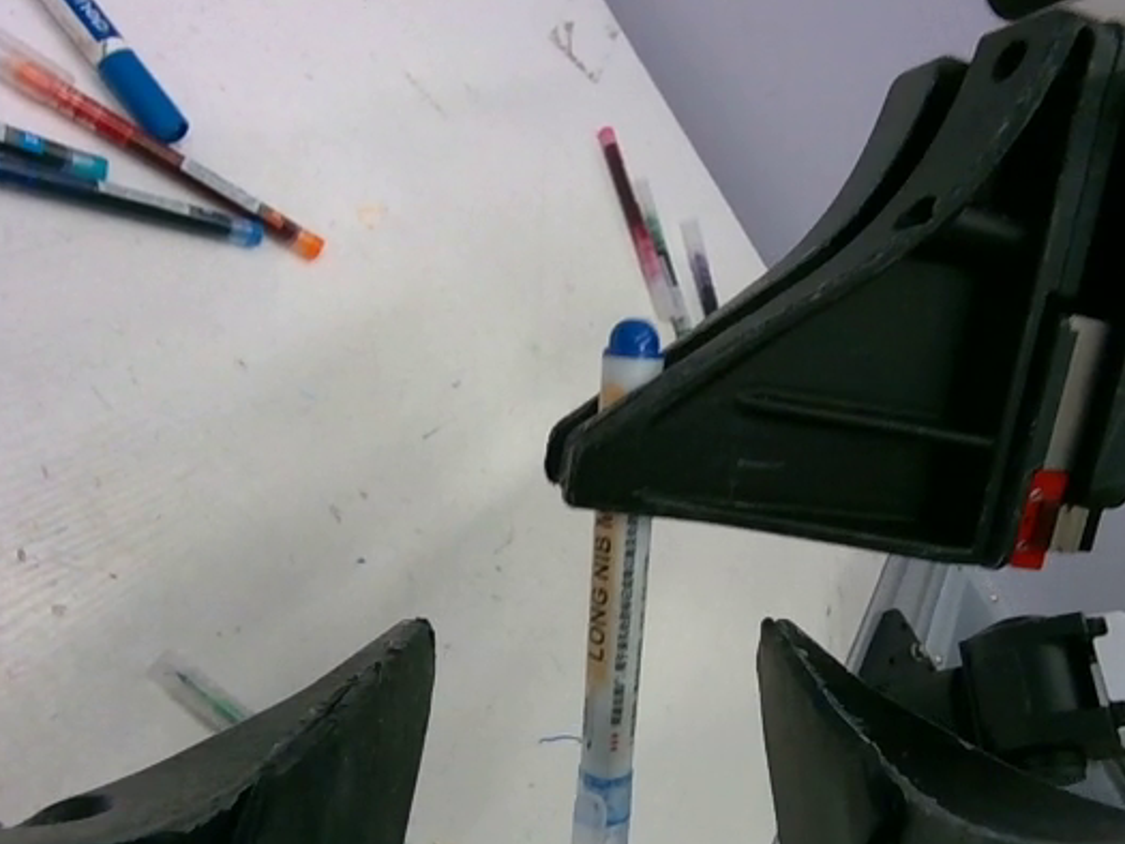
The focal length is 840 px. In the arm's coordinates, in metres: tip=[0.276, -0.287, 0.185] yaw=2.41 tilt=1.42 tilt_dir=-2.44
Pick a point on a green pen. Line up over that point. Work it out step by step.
Green pen: pixel (191, 688)
Going straight down, the gripper lands at: (229, 776)
Error right in the picture ~ -0.018 m
Error up in the picture ~ 0.024 m
Picture right, in the arm's axes = (cos(yaw), sin(yaw)) = (cos(2.41), sin(2.41)) = (-0.744, 0.668)
Picture up, in the arm's axes = (-sin(yaw), cos(yaw)) = (-0.668, -0.744)
Move = error right * picture right + error up * picture up = -0.018 * (-0.744, 0.668) + 0.024 * (-0.668, -0.744) = (-0.003, -0.030) m
New position = tip + move = (0.276, -0.287) + (-0.003, -0.030) = (0.273, -0.317) m
Length of the move = sqrt((-0.003)**2 + (-0.030)**2) = 0.030 m
Lined up before the move (within 0.02 m)? 0.030 >= 0.02, so no
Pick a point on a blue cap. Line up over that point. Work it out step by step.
Blue cap: pixel (123, 73)
Going straight down, the gripper lands at: (229, 776)
Error right in the picture ~ -0.101 m
Error up in the picture ~ 0.233 m
Picture right, in the arm's axes = (cos(yaw), sin(yaw)) = (cos(2.41), sin(2.41)) = (-0.744, 0.668)
Picture up, in the arm's axes = (-sin(yaw), cos(yaw)) = (-0.668, -0.744)
Move = error right * picture right + error up * picture up = -0.101 * (-0.744, 0.668) + 0.233 * (-0.668, -0.744) = (-0.081, -0.241) m
New position = tip + move = (0.276, -0.287) + (-0.081, -0.241) = (0.195, -0.528) m
Length of the move = sqrt((-0.081)**2 + (-0.241)**2) = 0.254 m
Lined up before the move (within 0.02 m)? 0.254 >= 0.02, so no
